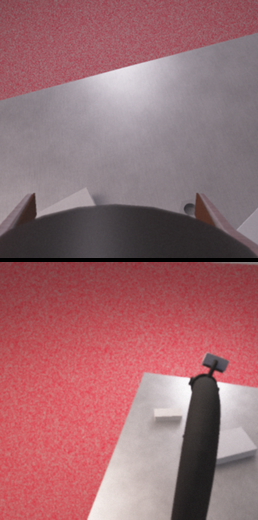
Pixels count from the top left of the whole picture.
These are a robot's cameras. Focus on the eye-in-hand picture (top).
Input: At what distance from the camera does the nut located at (187,205) appear? Use a full sentence.
Output: The range from the camera to the nut located at (187,205) is 40.6 cm.
Input: At what distance from the camera does the spot at (115,82) appear? Use a full sentence.
Output: The range from the camera to the spot at (115,82) is 56.9 cm.
Input: At what distance from the camera does the spot at (110,99) appear? Use a full sentence.
Output: The range from the camera to the spot at (110,99) is 54.7 cm.
Input: At what distance from the camera does the spot at (52,111) appear? Use a full sentence.
Output: The range from the camera to the spot at (52,111) is 55.5 cm.
